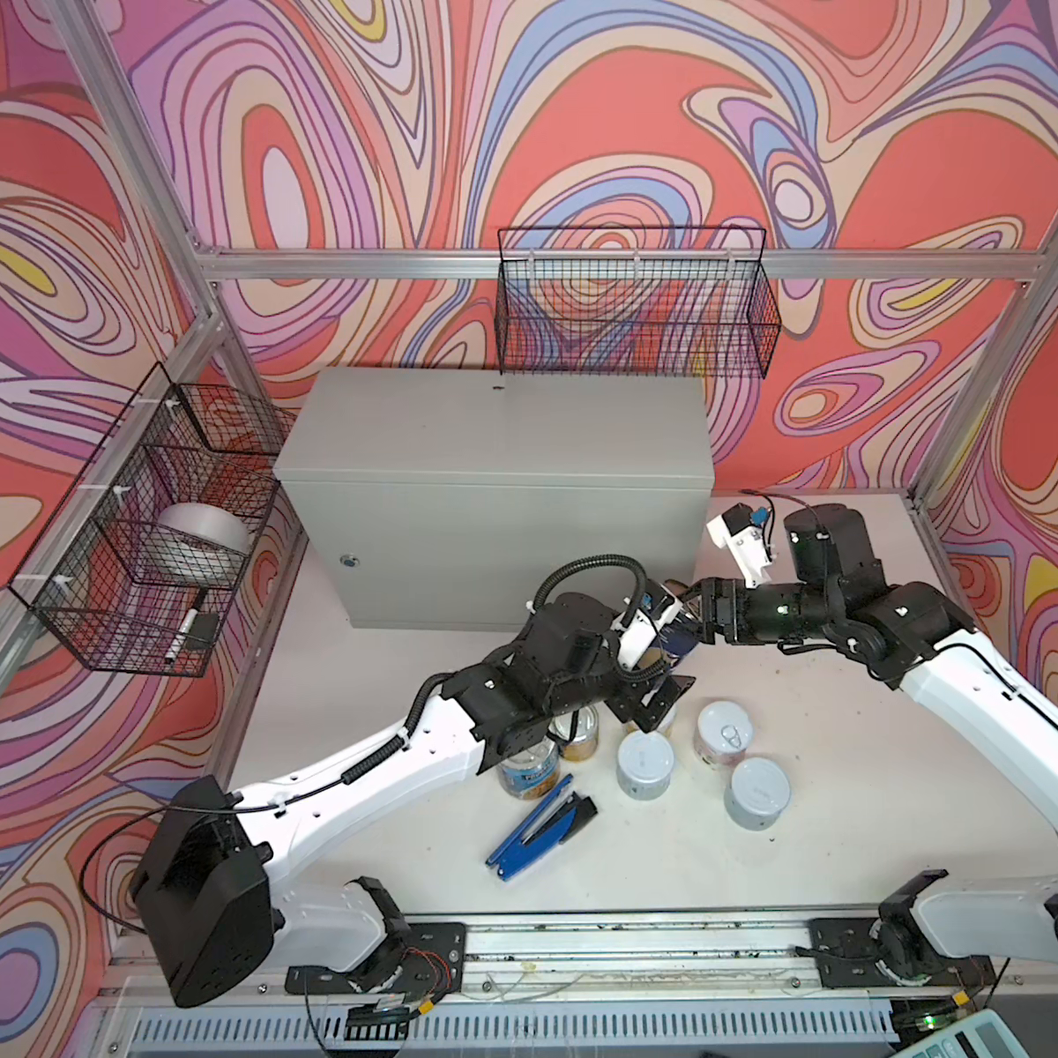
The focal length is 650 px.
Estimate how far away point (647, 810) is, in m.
0.860
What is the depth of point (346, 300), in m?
0.983
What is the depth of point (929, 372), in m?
1.107
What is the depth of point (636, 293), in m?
0.998
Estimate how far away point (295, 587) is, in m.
1.104
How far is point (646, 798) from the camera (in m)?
0.859
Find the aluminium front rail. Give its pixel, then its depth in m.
(543, 987), 0.734 m
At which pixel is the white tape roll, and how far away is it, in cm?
(189, 540), 69.8 cm
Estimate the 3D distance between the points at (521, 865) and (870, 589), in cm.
53.6
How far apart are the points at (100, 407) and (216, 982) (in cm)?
63.9
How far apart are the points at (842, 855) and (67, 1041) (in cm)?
89.5
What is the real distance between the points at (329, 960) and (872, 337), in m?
1.120
